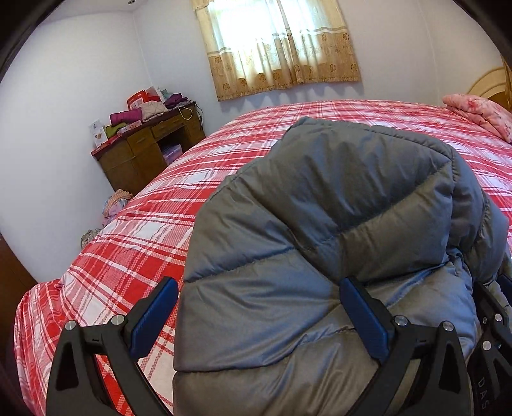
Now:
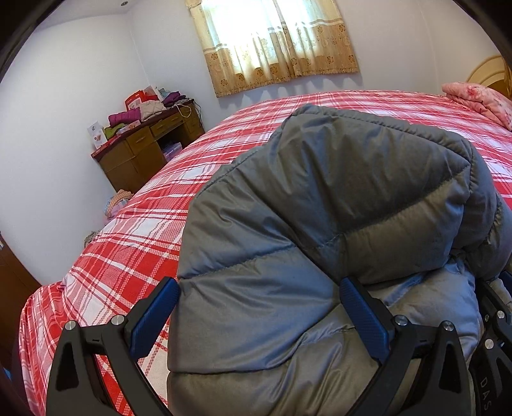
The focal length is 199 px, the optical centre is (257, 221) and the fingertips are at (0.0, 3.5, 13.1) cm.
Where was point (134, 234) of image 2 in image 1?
[136, 237]
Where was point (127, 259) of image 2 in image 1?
[129, 262]
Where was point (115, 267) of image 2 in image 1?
[116, 269]
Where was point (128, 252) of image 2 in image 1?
[130, 255]
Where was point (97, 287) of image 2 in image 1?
[97, 288]
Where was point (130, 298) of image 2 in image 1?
[132, 300]
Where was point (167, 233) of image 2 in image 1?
[170, 237]
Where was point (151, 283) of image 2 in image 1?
[154, 286]
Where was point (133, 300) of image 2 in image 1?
[134, 302]
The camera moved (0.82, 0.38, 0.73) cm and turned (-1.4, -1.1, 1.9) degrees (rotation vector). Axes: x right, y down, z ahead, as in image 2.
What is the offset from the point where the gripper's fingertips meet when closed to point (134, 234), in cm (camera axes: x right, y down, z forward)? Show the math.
Match in image 1: (136, 237)
Lens distortion: too large to triangulate
Depth by eye ≈ 27.7 cm
Right of the camera ≈ -20.0 cm
Down from the camera ≈ 2.2 cm
From the fingertips = (right, down, depth) - fingertips = (-20.0, 2.2, 27.7) - (0.0, 3.5, 13.1) = (-20.0, -1.3, 14.6) cm
Between the fingers? no
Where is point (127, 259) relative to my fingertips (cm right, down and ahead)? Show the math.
Match in image 1: (129, 262)
Lens distortion: too large to triangulate
Depth by eye ≈ 23.3 cm
Right of the camera ≈ -18.4 cm
Down from the camera ≈ 5.4 cm
From the fingertips = (right, down, depth) - fingertips = (-18.4, 5.4, 23.3) - (0.0, 3.5, 13.1) = (-18.4, 1.9, 10.2) cm
Between the fingers? no
